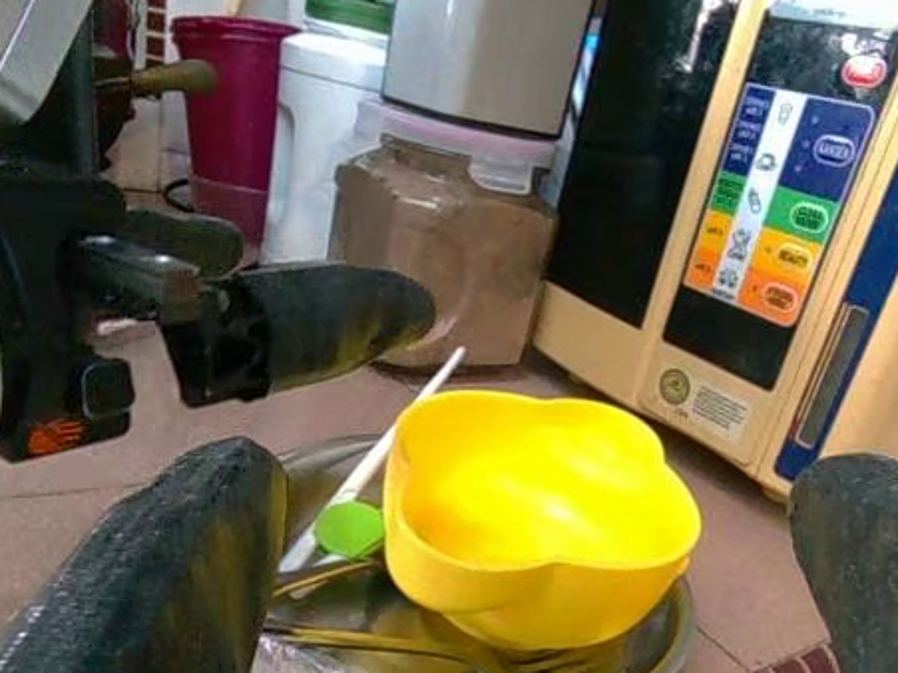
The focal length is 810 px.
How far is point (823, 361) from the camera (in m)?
0.361
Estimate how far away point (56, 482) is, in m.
0.310
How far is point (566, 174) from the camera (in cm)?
46.8
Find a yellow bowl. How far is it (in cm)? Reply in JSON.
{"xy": [542, 524], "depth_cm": 30.2}
